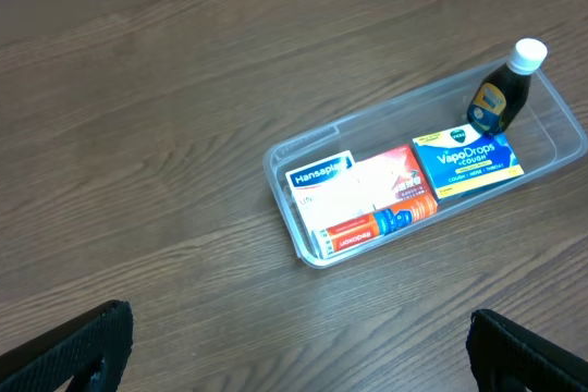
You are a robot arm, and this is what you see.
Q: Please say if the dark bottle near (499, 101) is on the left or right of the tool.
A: Right.
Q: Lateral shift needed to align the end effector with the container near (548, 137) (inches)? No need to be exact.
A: Right: 11 in.
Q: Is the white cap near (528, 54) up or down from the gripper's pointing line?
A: Up.
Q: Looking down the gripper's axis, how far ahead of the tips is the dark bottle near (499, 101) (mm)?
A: 322 mm.
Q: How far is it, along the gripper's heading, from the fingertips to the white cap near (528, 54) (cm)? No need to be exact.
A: 30 cm.
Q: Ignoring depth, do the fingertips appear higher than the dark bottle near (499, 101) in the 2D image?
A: No.
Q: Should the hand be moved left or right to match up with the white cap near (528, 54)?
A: Right.
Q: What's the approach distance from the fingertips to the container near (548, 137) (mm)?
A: 312 mm.
